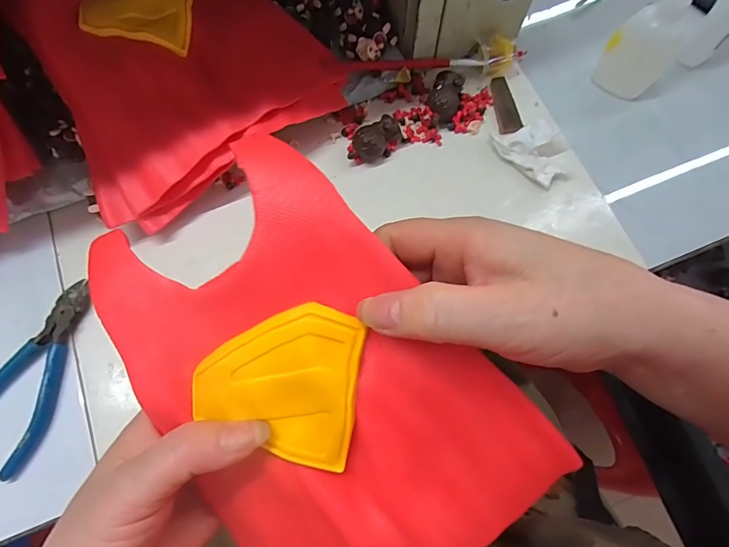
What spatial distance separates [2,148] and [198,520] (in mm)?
268

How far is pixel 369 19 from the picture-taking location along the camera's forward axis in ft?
1.071

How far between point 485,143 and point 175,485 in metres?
0.299

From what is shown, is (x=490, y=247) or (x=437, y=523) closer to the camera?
(x=490, y=247)

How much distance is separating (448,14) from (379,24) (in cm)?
5.2

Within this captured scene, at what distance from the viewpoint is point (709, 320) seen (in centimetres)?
16.2

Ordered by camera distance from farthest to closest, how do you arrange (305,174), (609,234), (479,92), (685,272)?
(685,272) > (479,92) > (609,234) > (305,174)

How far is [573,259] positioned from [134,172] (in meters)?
0.276

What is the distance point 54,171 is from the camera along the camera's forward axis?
30.9cm

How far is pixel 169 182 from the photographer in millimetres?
285

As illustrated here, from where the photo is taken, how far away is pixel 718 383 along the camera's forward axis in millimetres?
177

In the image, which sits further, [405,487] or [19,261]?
[19,261]

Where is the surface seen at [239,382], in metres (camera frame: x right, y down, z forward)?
(-0.055, 0.047, 0.184)

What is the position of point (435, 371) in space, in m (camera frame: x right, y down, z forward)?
(0.031, 0.043, 0.183)

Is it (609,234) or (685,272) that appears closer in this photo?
(609,234)

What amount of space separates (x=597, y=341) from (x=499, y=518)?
0.330 feet

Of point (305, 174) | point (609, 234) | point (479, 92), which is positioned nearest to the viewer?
point (305, 174)

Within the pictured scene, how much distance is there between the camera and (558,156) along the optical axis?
322mm

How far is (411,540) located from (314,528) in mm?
45

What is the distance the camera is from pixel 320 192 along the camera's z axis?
17.4 centimetres

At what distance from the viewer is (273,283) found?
17.5cm

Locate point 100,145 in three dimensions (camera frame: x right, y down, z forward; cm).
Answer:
(-18.2, -8.8, 29.0)

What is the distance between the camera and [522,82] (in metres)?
0.353
